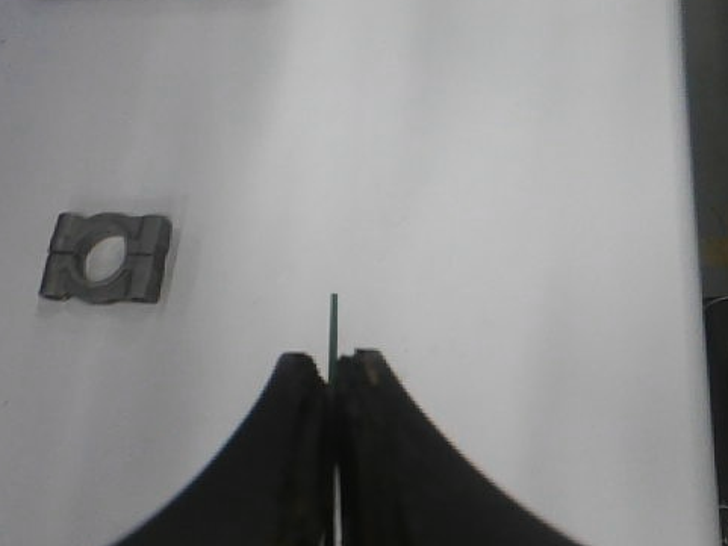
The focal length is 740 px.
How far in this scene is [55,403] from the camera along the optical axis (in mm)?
312

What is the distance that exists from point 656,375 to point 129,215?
230 mm

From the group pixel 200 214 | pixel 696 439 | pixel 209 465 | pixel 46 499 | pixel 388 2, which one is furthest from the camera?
pixel 388 2

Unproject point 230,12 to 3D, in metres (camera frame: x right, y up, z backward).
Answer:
(-0.067, 0.131, -0.367)

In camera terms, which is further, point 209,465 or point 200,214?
point 200,214

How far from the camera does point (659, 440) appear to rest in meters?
0.272

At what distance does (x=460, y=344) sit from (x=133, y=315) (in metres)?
0.140

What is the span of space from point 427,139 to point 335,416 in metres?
0.227

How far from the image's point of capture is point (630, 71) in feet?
1.055

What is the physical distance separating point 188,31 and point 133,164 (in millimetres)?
77

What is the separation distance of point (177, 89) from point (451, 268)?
162 millimetres

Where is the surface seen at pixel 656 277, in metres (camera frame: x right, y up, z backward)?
(0.111, -0.001, -0.291)

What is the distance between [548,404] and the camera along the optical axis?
282 mm

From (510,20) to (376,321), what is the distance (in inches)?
6.04

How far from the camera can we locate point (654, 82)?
1.043ft

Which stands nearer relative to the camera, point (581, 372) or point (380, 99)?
point (581, 372)

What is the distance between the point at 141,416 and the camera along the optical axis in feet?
0.998

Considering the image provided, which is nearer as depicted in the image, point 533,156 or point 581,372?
point 581,372

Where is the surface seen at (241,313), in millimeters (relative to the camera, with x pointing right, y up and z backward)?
(-52, -17, -312)

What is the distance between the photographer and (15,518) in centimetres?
29.8

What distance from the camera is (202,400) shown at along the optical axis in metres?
0.302

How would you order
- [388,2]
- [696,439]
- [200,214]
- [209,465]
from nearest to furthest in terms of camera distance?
[209,465], [696,439], [200,214], [388,2]

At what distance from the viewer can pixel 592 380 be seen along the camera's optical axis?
282mm
